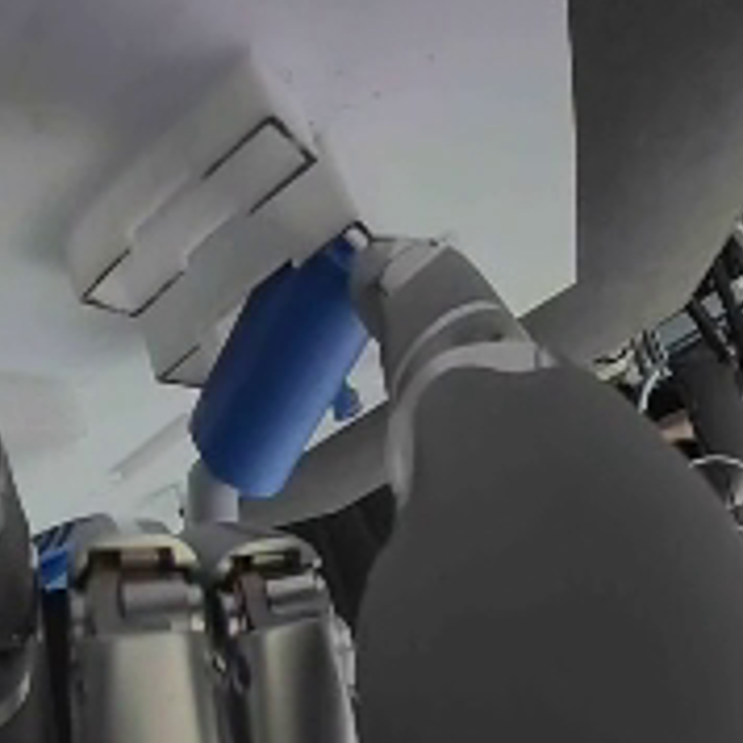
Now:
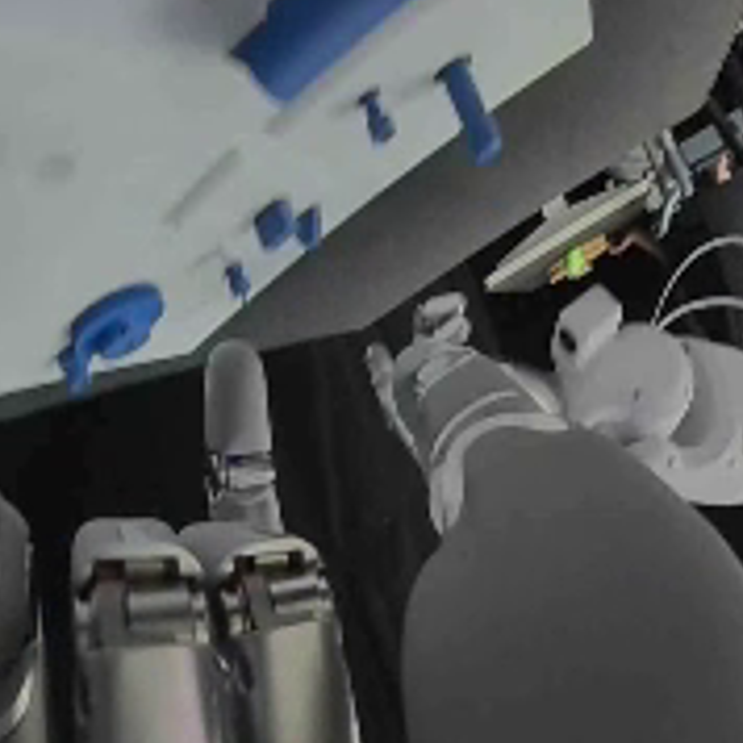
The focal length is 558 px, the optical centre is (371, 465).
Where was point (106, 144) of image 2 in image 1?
[39, 426]
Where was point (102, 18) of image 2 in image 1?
[19, 329]
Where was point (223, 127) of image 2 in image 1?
[171, 402]
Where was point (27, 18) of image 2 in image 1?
out of view
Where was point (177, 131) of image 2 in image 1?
[119, 410]
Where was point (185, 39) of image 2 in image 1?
[120, 339]
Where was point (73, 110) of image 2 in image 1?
out of view
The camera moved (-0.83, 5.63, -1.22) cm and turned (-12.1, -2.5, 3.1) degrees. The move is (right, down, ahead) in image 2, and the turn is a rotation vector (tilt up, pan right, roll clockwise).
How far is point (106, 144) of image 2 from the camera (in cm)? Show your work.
Match in image 1: (39, 426)
Lens distortion: too large to triangulate
Depth ~ 18.5 cm
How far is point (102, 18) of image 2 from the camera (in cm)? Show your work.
Match in image 1: (19, 329)
Lens distortion: too large to triangulate
Depth ~ 13.4 cm
